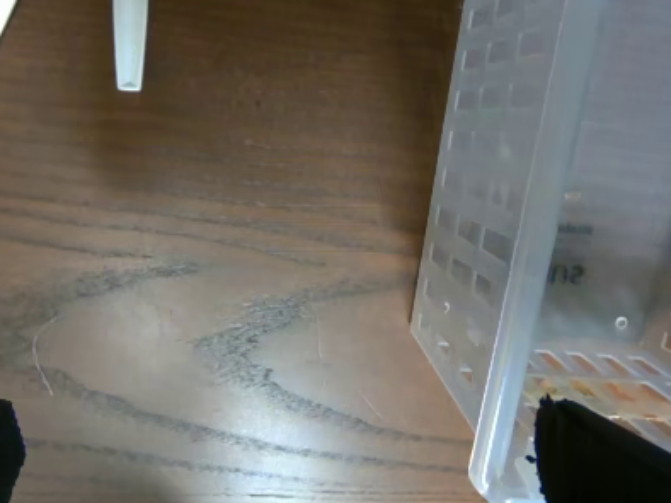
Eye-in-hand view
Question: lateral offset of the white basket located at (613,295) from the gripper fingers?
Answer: 14.0 centimeters to the right, more or less.

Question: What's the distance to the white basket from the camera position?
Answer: That's 22.5 centimeters.

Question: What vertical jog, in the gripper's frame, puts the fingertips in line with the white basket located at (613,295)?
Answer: Go 4.9 centimeters down.

